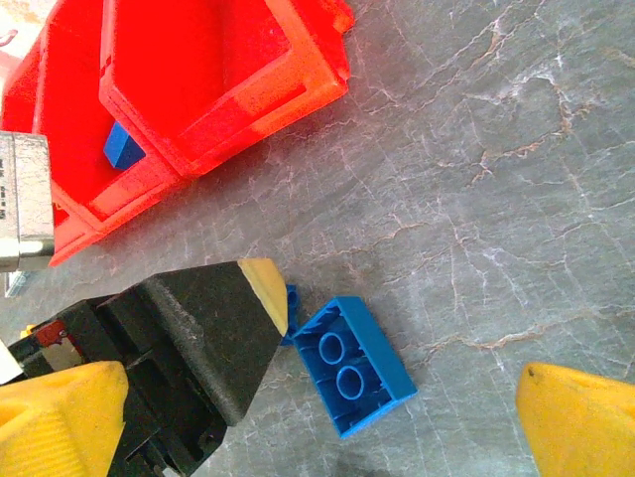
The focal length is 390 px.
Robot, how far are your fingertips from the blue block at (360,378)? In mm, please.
76 millimeters

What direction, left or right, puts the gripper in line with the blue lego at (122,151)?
left

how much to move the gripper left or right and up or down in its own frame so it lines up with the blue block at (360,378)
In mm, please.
right: 16 millimeters / down: 53 millimeters

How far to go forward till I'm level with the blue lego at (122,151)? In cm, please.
22.5 centimeters

